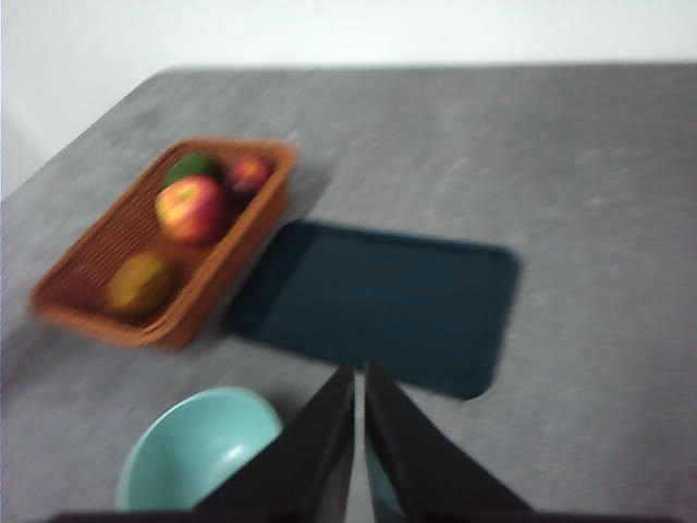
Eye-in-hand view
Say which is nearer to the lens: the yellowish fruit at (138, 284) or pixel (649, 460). Should be pixel (649, 460).
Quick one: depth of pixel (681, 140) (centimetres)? Approximately 52.2 centimetres.
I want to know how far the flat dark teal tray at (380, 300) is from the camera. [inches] Maybe 18.5 inches.
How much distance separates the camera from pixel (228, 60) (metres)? It's 0.899 metres away.
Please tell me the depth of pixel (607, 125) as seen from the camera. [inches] Somewhere near 22.2 inches.
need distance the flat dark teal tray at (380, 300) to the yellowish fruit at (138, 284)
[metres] Somewhere around 0.240 metres.
